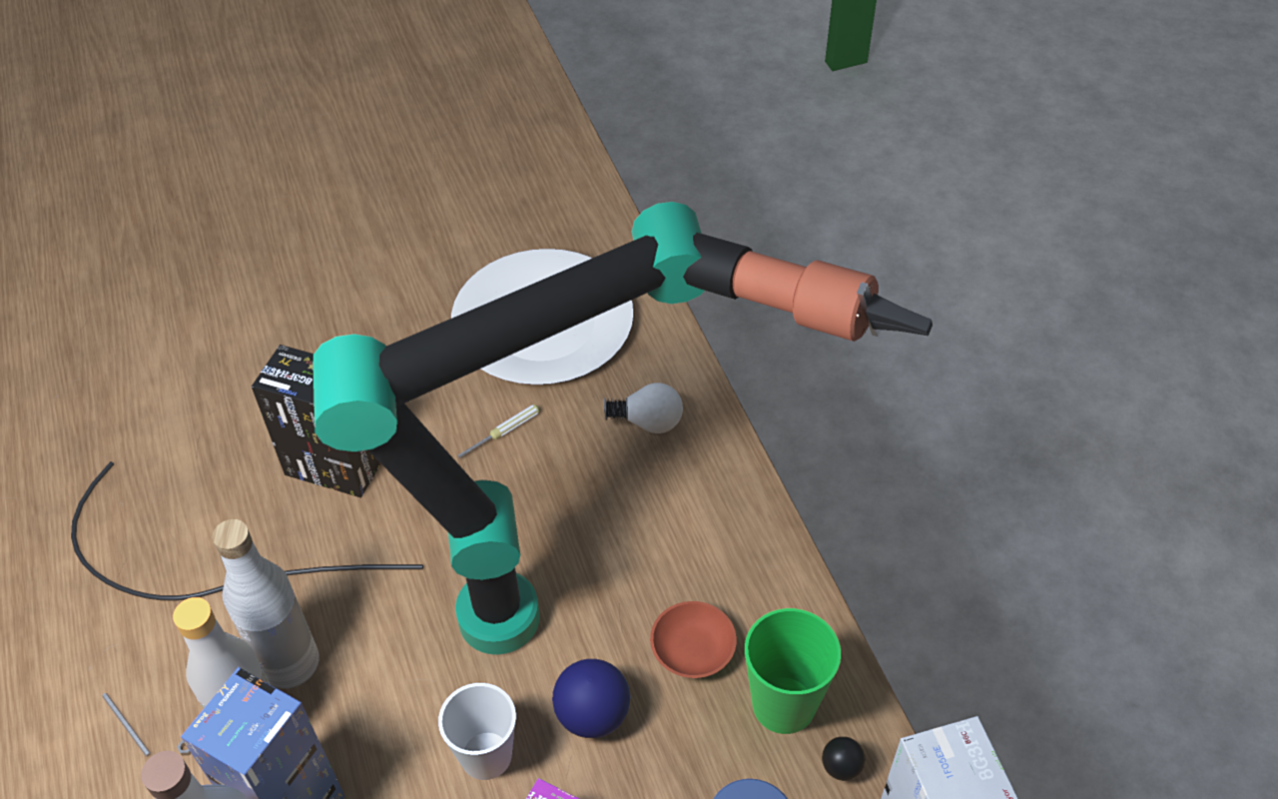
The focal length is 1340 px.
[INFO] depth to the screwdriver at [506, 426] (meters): 1.49
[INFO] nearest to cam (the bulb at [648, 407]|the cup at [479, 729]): cup
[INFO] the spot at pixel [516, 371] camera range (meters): 1.54
